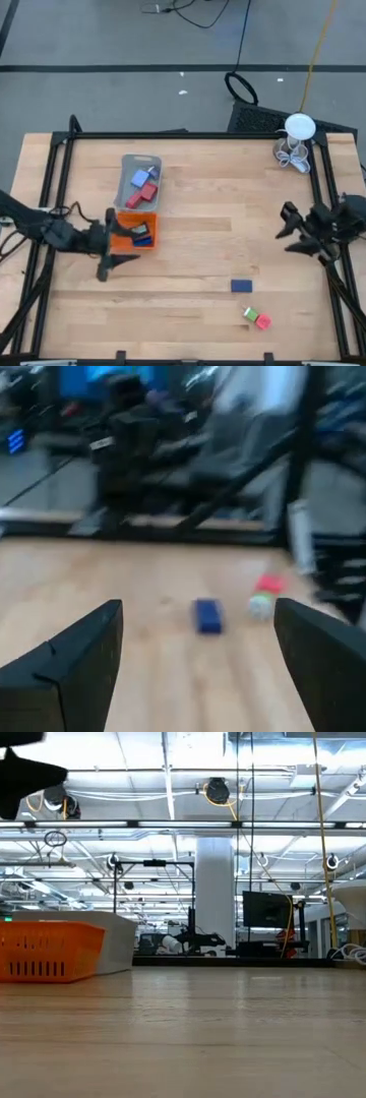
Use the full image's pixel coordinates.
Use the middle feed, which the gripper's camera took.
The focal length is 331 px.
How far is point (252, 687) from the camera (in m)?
0.35
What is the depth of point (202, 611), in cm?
44.4
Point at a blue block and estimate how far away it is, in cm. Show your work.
Location: (208, 615)
Endpoints: (193, 616), (222, 616)
Size in the image = 222 − 193 = 29 px
True size ≈ 3.7 cm
Distance from the camera = focal length × true size / size in the image = 331 × 3.7 / 29 = 42.2 cm
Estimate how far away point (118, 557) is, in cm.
61.6
